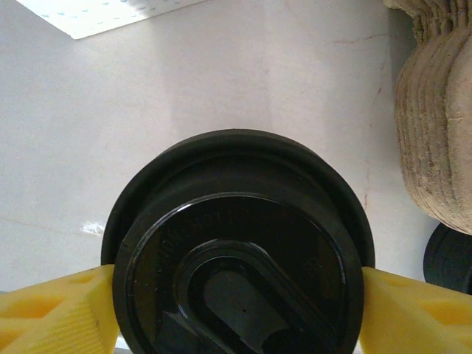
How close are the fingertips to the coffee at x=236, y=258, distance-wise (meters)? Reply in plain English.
The Euclidean distance from the gripper fingertips to the coffee at x=236, y=258 is 0.017 m.
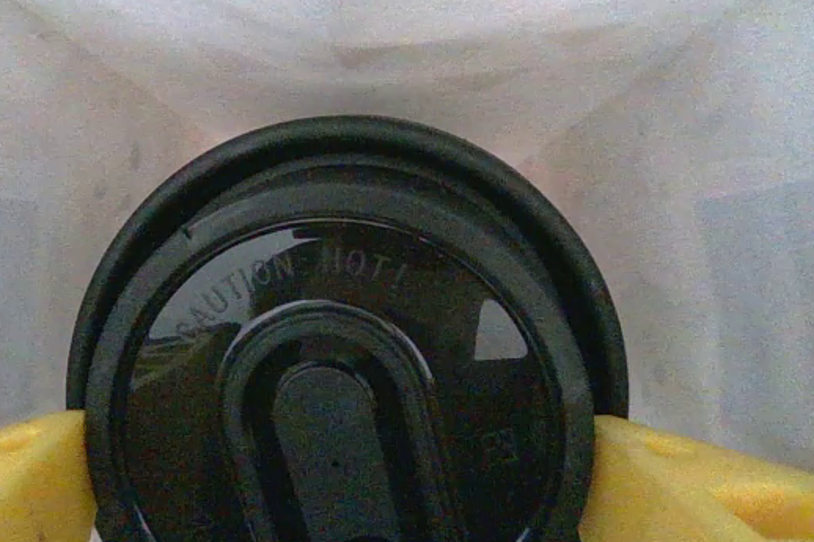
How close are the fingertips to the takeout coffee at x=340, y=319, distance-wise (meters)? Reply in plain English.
The Euclidean distance from the gripper fingertips to the takeout coffee at x=340, y=319 is 0.025 m.
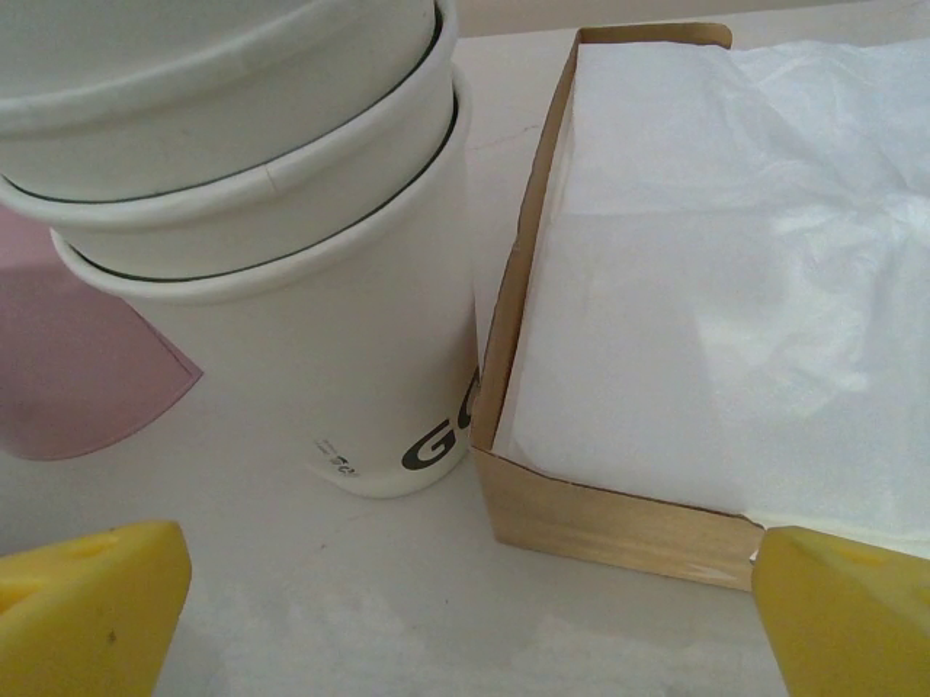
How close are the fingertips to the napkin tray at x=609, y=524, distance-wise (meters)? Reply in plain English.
The Euclidean distance from the gripper fingertips to the napkin tray at x=609, y=524 is 0.048 m.
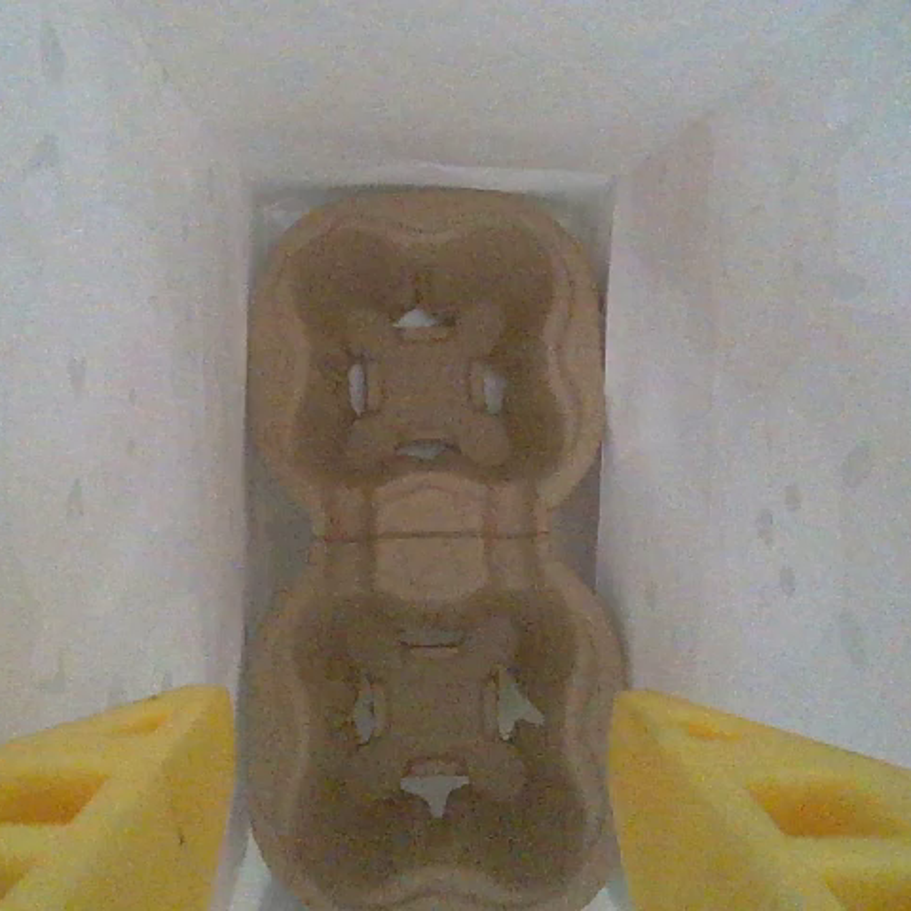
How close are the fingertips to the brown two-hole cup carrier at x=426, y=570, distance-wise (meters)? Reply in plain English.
The Euclidean distance from the gripper fingertips to the brown two-hole cup carrier at x=426, y=570 is 0.126 m.
